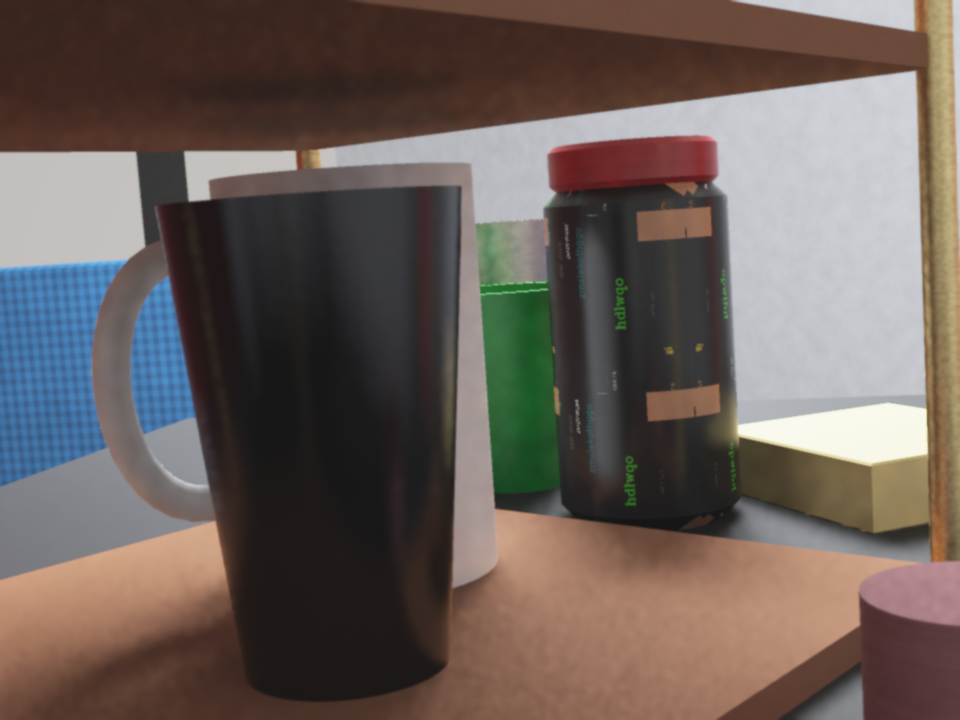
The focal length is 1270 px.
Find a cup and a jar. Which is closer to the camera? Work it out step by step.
Cup: at (327, 425), depth ≈ 25.5 cm
Jar: at (642, 332), depth ≈ 40.9 cm
Compare the depths: 25.5 < 40.9
Answer: cup
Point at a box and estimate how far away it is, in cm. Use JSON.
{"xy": [842, 466], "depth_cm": 41.0}
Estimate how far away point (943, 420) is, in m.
0.324
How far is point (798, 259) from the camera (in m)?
4.295
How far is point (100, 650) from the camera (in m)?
0.311
